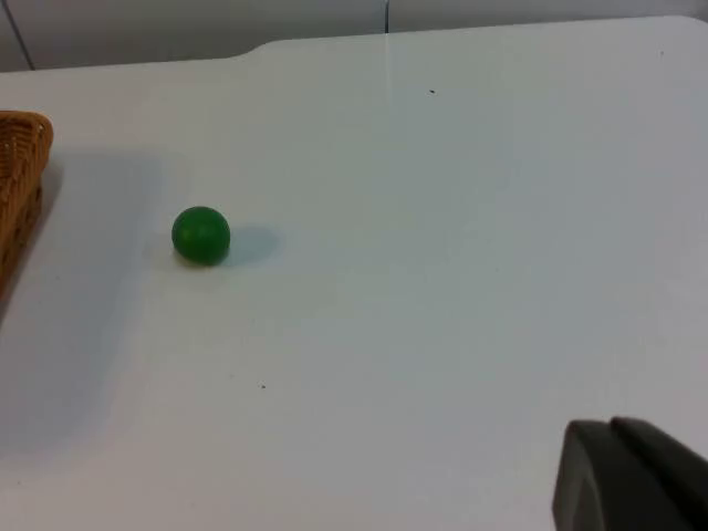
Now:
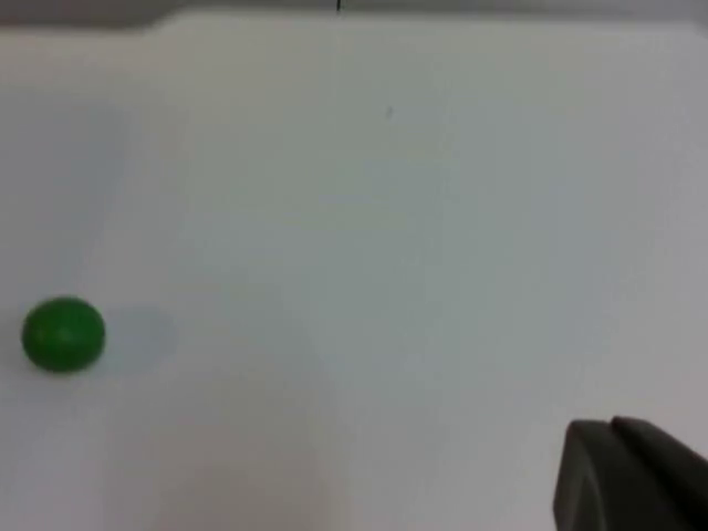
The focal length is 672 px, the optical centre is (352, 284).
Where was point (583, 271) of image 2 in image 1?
[599, 182]
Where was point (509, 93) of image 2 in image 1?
[524, 79]
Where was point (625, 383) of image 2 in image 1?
[643, 248]
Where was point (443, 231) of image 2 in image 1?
[481, 167]
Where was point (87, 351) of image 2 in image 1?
[218, 248]
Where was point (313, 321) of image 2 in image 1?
[384, 228]
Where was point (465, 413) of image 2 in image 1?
[512, 275]
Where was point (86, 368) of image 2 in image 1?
[217, 264]
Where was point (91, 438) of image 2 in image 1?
[224, 307]
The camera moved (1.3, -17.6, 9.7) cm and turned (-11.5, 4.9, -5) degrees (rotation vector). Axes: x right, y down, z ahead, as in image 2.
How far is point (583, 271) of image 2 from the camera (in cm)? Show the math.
Same point in image 1: (599, 182)
Lens distortion: small
Corrected for the turn = (599, 182) rotated by (11.5, -4.9, 5) degrees = (560, 63)
Disparity in y = 63 − 271 = -208 px
Pixels from centre = 63 − 284 = -221 px
Depth = (focal length × move down − pixels from centre × move ahead) / disparity = (672 × (-17.6) − (-221) × 9.7) / (-208) = (-11827.2 − (-2143.7)) / (-208) = -9683.5 / (-208) = 46.6 cm
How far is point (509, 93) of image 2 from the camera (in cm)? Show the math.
Same point in image 1: (524, 79)
Lens distortion: small
Corrected for the turn = (524, 79) rotated by (11.5, -4.9, 5) degrees = (500, -59)
Disparity in y = -59 − 93 = -152 px
Pixels from centre = -59 − 284 = -343 px
Depth = (focal length × move down − pixels from centre × move ahead) / disparity = (672 × (-17.6) − (-343) × 9.7) / (-152) = (-11827.2 − (-3327.1)) / (-152) = -8500.1 / (-152) = 55.9 cm
